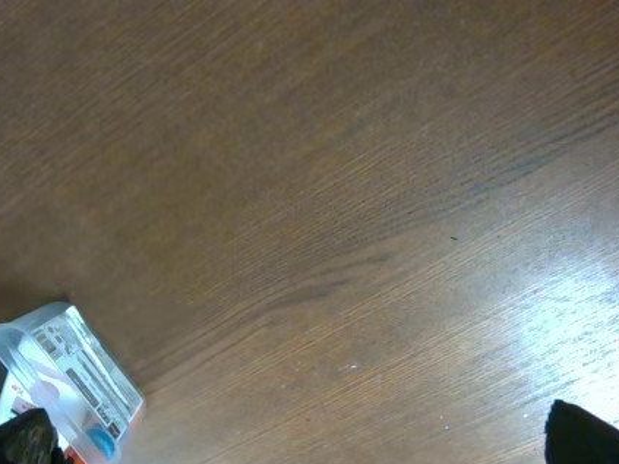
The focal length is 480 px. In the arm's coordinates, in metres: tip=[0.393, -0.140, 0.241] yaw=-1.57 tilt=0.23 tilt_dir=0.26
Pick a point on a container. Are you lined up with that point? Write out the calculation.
Container: at (38, 363)
Going straight down, the gripper lands at: (306, 239)
Offset right in the picture ≈ -0.159 m
Offset up in the picture ≈ -0.065 m
Picture right, in the arm's axes = (cos(yaw), sin(yaw)) = (cos(-1.57), sin(-1.57)) = (0.001, -1.000)
Picture up, in the arm's axes = (-sin(yaw), cos(yaw)) = (1.000, 0.001)
Move = offset right * picture right + offset up * picture up = -0.159 * (0.001, -1.000) + (-0.065) * (1.000, 0.001) = (-0.065, 0.159) m
New position = tip + move = (0.393, -0.140) + (-0.065, 0.159) = (0.328, 0.019) m
Length of the move = sqrt((-0.065)^2 + 0.159^2) = 0.172 m
Lined up (within 0.02 m)? 0.172 >= 0.02, so no
